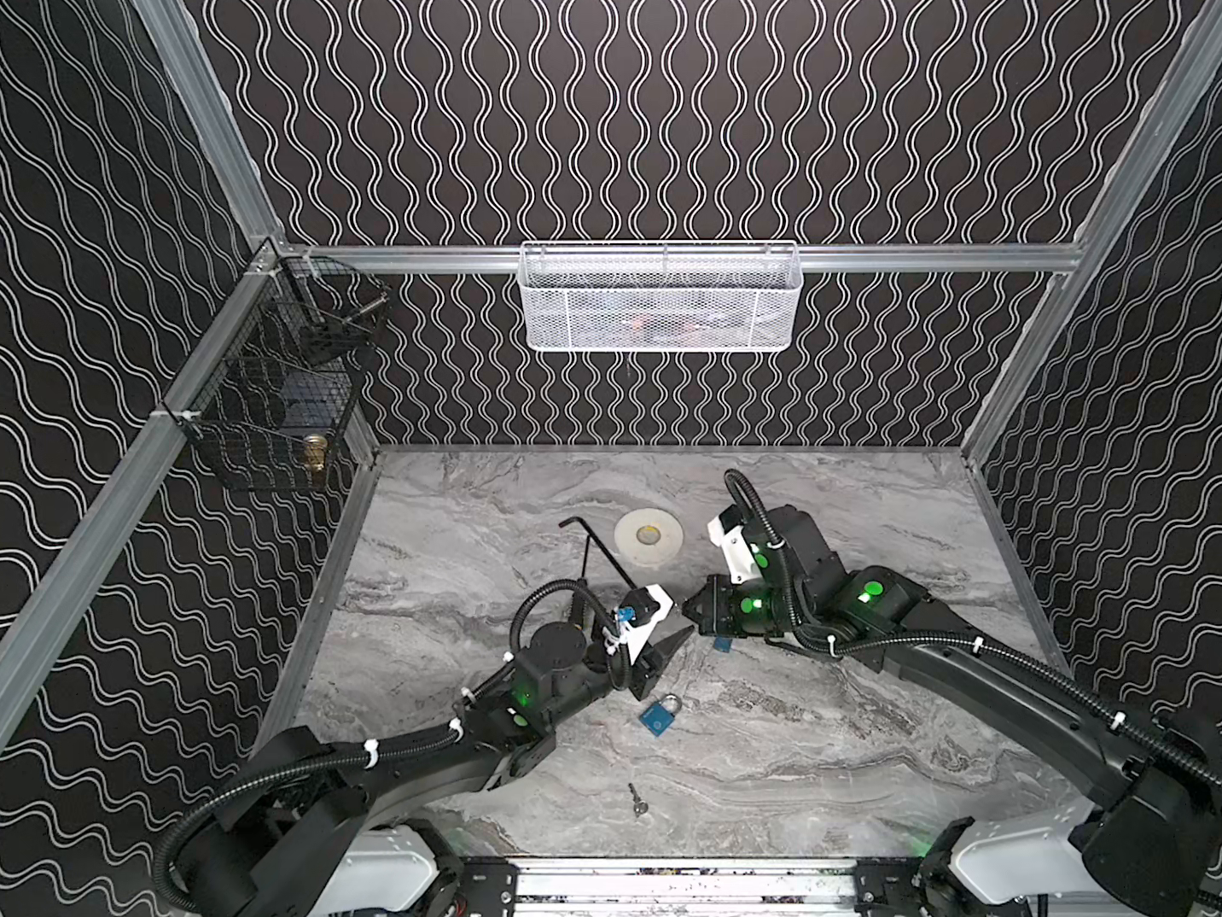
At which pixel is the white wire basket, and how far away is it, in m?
(691, 299), 0.617 m
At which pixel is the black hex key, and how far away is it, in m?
(576, 519), 1.117 m
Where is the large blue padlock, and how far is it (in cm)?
(660, 715), 88.9 cm
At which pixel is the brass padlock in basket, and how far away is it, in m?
(314, 443), 0.823 m
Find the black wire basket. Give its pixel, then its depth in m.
(275, 410), 0.952 m
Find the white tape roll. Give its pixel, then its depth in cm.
(649, 538), 108.8 cm
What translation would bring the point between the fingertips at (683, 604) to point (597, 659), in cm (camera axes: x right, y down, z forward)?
-9.9, 5.1, -7.5
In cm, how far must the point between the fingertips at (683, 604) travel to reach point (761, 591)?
14.4
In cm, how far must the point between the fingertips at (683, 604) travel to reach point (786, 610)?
19.8
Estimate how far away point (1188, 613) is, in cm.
76.0
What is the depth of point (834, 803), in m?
0.828
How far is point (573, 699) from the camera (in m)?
0.679
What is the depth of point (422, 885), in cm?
62.8
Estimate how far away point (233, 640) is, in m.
0.863
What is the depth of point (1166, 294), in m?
0.807
